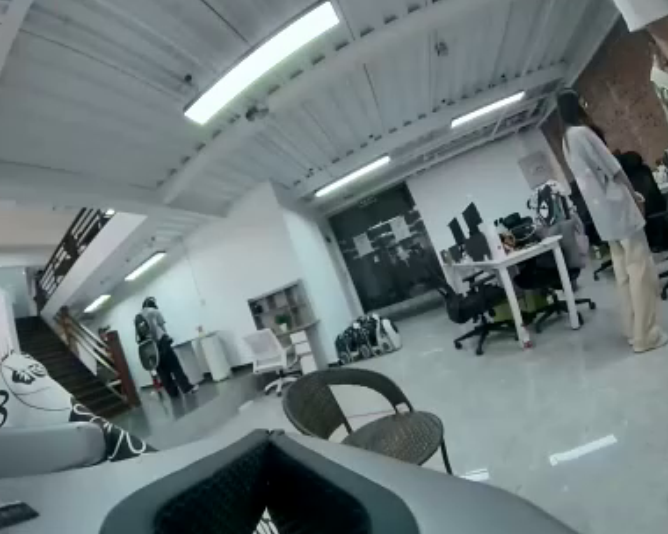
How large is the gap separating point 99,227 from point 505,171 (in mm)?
7682

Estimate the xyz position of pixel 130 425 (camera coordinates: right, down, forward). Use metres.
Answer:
(-2.172, 1.764, 2.054)

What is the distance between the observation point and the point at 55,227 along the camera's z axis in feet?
14.49

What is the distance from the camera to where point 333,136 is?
11.413ft

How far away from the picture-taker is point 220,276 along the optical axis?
152.66 inches

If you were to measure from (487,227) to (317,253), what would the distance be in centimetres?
268.5

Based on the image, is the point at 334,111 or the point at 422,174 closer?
the point at 334,111

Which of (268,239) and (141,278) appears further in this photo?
(141,278)

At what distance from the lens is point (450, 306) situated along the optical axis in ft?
8.26

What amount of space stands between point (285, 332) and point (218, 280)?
1.49 meters

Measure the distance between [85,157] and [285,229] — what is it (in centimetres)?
253.1

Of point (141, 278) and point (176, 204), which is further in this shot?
point (141, 278)

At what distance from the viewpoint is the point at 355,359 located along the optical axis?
341.5cm

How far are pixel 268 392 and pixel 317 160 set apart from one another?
338.8cm

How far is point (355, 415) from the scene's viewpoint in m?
1.90

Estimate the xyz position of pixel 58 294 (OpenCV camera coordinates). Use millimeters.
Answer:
(-5556, 432, 3602)

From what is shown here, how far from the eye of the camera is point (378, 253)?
5.68 m

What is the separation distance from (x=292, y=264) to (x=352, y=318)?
6.637 feet

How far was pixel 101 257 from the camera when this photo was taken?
306.9cm

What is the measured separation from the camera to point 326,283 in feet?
13.73

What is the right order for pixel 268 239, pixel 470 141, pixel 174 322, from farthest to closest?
pixel 470 141, pixel 174 322, pixel 268 239

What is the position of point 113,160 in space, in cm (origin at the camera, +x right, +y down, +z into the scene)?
(-205.0, -110.9, 193.5)

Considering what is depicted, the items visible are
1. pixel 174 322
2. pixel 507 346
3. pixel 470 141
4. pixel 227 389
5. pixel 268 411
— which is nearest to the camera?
pixel 507 346
